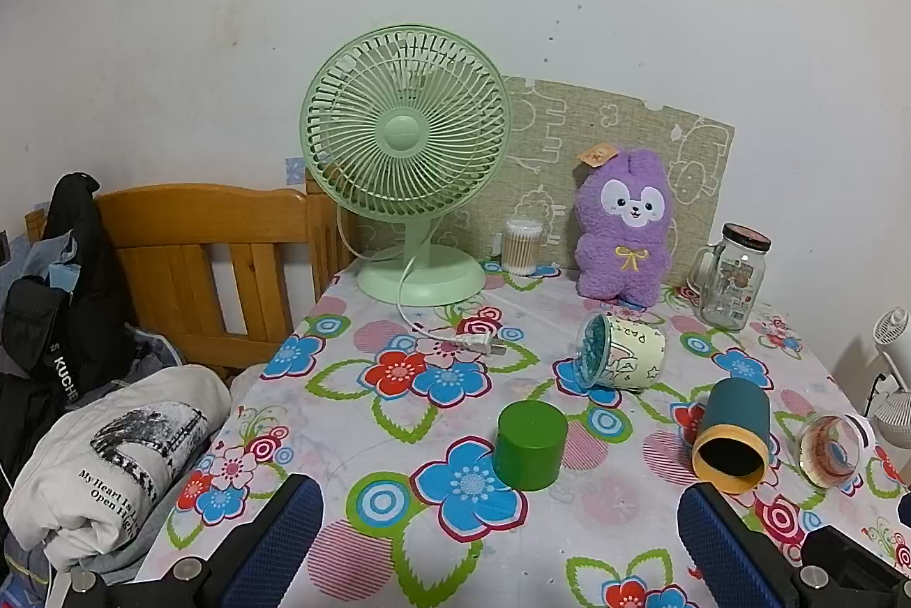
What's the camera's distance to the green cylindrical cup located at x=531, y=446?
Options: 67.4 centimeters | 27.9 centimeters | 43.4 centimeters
27.9 centimeters
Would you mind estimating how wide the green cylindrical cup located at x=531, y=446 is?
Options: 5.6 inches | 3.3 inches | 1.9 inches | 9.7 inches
1.9 inches
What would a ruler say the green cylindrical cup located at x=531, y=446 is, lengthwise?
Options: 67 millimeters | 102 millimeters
67 millimeters
